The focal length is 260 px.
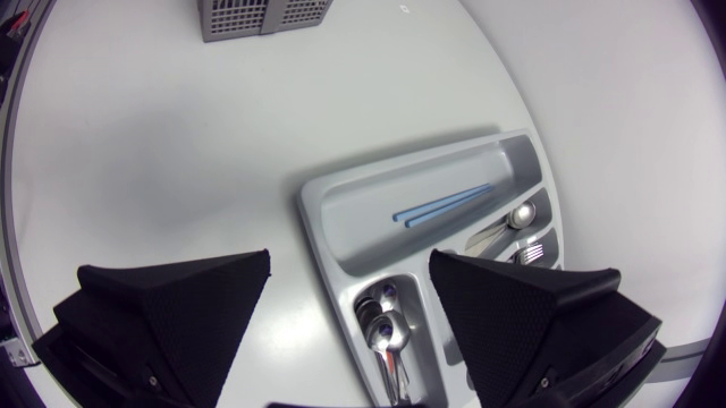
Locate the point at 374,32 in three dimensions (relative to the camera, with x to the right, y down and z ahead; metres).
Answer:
(0.031, -0.220, 0.309)

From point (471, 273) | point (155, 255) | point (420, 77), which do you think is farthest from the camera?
point (420, 77)

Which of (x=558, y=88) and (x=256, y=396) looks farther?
(x=558, y=88)

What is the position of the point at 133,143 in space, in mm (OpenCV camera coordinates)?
(-191, -42, 162)

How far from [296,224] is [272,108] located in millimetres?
110

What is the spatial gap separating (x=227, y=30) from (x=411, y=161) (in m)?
0.23

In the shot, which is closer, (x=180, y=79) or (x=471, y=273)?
(x=471, y=273)

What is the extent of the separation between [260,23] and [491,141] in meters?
0.29

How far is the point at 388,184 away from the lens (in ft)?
0.84

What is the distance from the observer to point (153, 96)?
0.577ft

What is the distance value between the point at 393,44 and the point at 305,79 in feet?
0.51

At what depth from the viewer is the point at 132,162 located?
15.9cm

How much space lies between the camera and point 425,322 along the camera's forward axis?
20.2cm

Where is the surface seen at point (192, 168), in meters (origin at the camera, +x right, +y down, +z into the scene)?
(-0.132, -0.019, 0.183)

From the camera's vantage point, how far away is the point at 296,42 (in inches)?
9.96

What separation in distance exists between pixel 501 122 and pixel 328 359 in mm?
444

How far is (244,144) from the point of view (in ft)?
0.68

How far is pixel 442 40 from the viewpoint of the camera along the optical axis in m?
0.38

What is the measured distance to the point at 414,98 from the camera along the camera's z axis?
0.31m

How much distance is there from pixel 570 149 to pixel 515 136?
0.28 m

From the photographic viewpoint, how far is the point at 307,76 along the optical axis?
0.25 metres

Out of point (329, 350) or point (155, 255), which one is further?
point (329, 350)

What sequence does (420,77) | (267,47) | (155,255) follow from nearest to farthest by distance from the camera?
(155,255)
(267,47)
(420,77)
